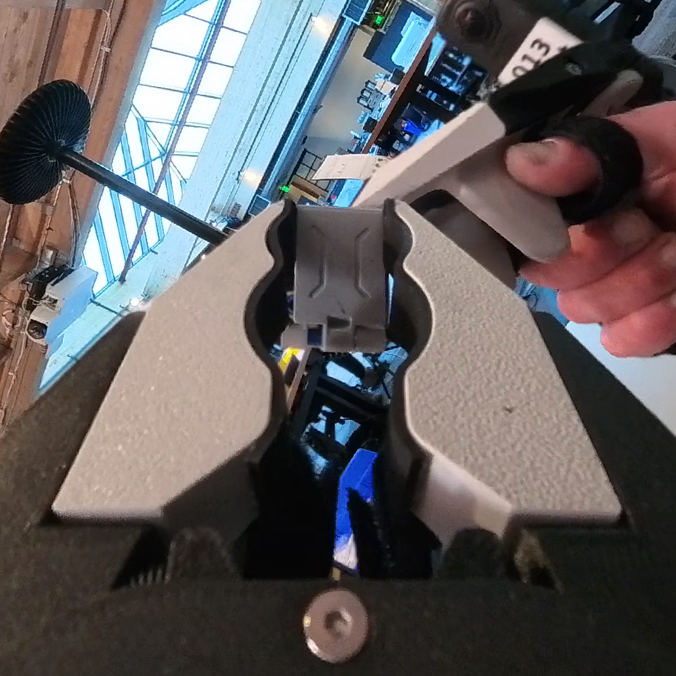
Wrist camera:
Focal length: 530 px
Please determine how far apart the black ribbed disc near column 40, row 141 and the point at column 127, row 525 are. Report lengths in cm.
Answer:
170.7
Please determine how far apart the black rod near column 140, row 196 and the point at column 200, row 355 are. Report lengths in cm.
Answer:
164.8
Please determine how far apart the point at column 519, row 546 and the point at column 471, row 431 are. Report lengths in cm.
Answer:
1.5
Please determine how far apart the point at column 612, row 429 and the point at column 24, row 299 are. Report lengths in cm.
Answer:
564.4
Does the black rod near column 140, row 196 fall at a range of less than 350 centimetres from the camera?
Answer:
Yes
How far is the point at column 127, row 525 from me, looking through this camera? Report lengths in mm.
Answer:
66
